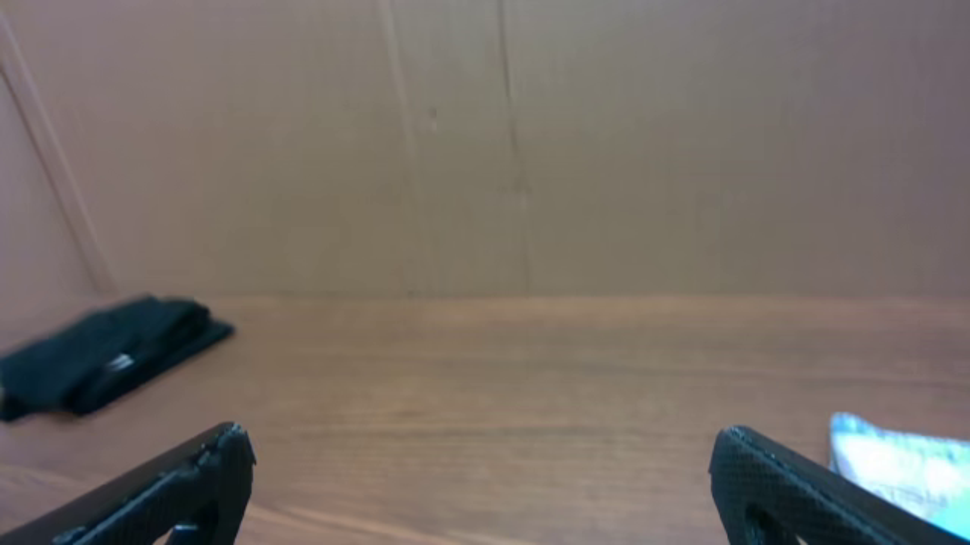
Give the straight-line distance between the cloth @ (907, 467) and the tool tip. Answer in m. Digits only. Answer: 0.353
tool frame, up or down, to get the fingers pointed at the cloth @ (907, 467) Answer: down
